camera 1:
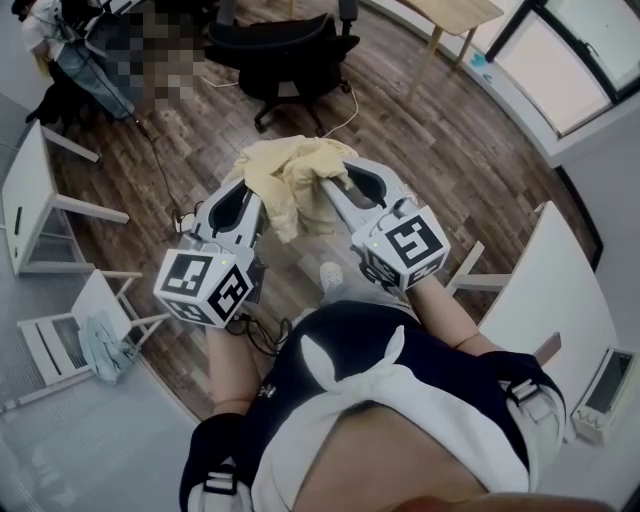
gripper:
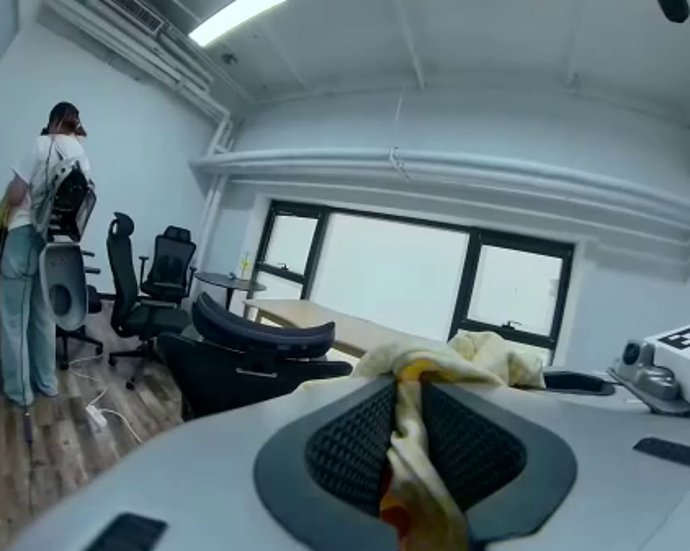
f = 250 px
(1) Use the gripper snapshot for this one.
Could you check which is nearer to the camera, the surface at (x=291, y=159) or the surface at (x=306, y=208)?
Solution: surface at (x=291, y=159)
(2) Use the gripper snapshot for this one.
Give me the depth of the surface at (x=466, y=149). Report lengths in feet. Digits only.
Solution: 6.2
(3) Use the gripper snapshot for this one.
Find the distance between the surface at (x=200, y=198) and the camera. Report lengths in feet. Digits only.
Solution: 11.9
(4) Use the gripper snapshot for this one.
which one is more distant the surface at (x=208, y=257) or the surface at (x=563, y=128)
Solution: surface at (x=208, y=257)
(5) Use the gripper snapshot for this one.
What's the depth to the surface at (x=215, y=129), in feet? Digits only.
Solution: 11.3
